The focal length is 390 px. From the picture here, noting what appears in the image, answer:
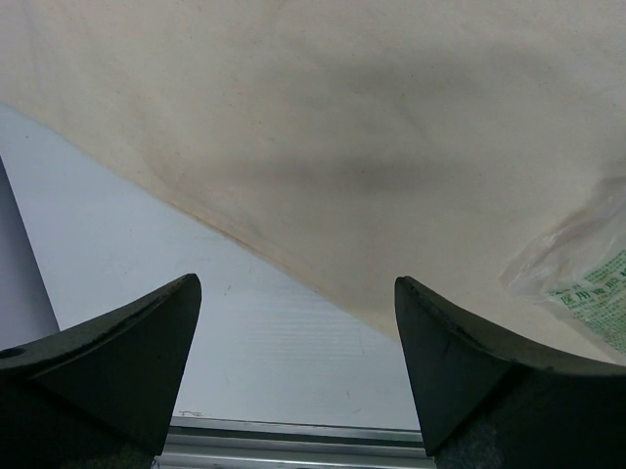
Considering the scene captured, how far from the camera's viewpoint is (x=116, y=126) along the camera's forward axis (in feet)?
0.76

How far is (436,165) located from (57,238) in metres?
0.26

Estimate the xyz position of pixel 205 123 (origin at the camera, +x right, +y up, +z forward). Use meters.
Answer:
(-0.062, 0.068, 0.226)

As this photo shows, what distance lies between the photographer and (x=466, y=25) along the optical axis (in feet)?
0.64

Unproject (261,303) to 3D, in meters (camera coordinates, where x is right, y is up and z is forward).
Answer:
(-0.035, -0.045, 0.272)

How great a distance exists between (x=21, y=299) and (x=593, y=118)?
1.300 ft

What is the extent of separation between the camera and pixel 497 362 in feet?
0.22

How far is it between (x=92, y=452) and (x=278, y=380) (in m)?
0.23

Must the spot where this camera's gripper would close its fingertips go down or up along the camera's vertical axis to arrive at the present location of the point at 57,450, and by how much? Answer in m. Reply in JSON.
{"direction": "down", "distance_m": 0.022}

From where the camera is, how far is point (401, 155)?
0.22 metres

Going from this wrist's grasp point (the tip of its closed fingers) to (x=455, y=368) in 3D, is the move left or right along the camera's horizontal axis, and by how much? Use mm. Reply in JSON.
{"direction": "right", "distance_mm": 38}

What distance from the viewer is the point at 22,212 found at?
0.865ft

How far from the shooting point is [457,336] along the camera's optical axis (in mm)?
86

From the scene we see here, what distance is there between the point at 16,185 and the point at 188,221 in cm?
12.0

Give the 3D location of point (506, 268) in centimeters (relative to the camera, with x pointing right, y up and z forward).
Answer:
(12.3, -1.8, 24.1)

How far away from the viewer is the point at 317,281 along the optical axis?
26.0 cm

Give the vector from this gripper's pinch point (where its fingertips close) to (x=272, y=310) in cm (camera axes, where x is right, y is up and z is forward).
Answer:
(-2.2, -3.3, 12.3)

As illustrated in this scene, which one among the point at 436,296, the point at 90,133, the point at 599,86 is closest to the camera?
the point at 436,296

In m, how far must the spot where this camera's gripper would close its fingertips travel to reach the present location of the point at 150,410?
0.07

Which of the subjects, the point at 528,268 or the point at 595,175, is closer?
the point at 595,175

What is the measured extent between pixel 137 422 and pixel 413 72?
199 mm

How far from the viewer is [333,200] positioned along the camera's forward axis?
0.24 metres

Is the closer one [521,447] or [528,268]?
[521,447]

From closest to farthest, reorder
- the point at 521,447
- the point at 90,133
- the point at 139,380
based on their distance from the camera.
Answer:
the point at 521,447, the point at 139,380, the point at 90,133

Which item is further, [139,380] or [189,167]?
[189,167]

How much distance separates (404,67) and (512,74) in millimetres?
56

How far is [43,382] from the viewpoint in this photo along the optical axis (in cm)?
6.3
